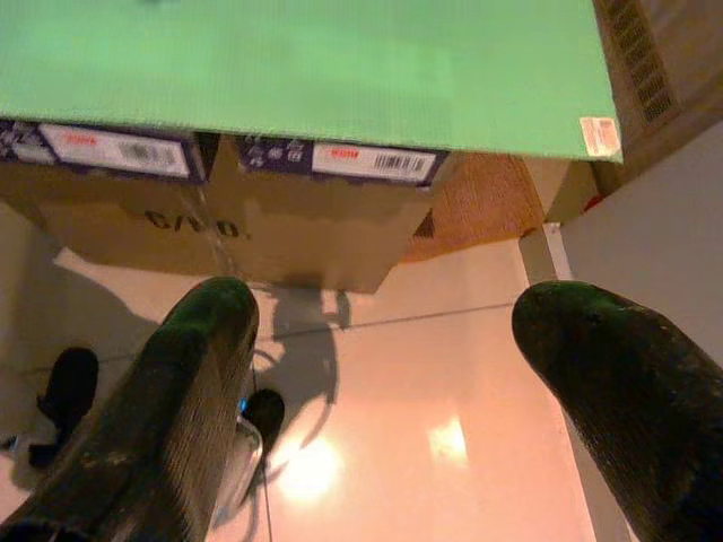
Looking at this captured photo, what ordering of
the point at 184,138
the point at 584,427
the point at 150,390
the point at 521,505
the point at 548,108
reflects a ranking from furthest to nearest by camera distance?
the point at 521,505
the point at 548,108
the point at 184,138
the point at 584,427
the point at 150,390

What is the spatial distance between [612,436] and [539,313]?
26 millimetres

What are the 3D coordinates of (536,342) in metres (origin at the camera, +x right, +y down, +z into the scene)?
(0.037, 0.016, 0.096)

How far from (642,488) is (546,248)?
2.531 feet

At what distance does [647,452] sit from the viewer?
0.220ft

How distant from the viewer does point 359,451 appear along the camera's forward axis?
718 mm

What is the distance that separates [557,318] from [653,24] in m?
0.851

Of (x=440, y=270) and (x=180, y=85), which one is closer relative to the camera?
(x=180, y=85)

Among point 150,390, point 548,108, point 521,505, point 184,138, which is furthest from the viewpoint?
point 521,505

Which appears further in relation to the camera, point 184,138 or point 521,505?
point 521,505

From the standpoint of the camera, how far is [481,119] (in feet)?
0.905

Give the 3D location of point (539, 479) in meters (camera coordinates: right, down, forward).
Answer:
(0.289, 0.342, 0.738)

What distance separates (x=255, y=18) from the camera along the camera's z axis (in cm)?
27.0

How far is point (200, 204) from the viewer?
47.1cm

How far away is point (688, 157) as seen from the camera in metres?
0.541

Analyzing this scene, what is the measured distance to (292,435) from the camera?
27.99 inches

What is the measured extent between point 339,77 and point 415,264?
0.559 m

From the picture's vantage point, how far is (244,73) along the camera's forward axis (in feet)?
0.844

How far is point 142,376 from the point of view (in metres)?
0.064

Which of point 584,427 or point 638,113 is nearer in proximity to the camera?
point 584,427

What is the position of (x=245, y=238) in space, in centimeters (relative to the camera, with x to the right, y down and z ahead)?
(-14.3, -3.7, 56.8)

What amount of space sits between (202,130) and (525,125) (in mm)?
191

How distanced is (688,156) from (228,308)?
0.631 metres
